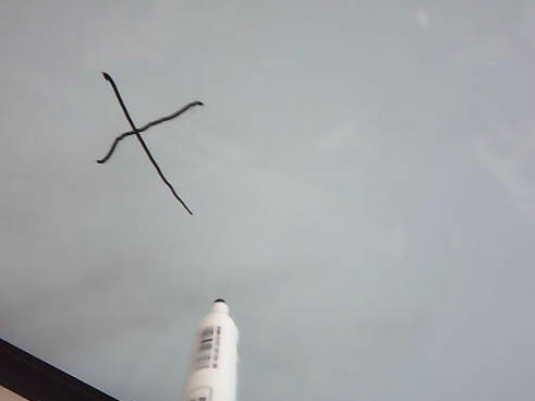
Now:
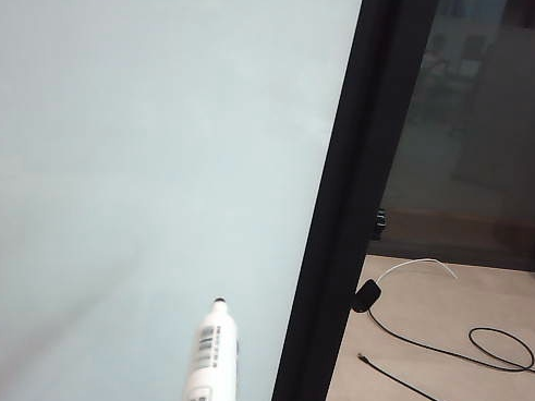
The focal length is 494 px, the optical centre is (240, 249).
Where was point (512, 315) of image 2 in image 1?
out of view
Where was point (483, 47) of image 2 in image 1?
out of view
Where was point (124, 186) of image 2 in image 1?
[438, 261]
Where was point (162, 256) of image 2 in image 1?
[442, 337]
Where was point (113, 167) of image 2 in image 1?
[437, 240]
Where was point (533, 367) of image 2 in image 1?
out of view
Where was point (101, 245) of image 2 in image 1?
[386, 306]
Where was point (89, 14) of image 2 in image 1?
[491, 96]
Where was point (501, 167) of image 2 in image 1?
out of view
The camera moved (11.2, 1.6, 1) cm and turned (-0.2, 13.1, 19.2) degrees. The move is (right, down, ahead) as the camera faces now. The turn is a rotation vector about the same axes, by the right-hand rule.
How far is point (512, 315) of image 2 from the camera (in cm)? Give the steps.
Same point in image 1: out of view, so can't triangulate
Estimated depth ~ 221.7 cm
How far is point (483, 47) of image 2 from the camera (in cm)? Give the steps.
Same point in image 1: out of view, so can't triangulate
Estimated depth ~ 219.4 cm
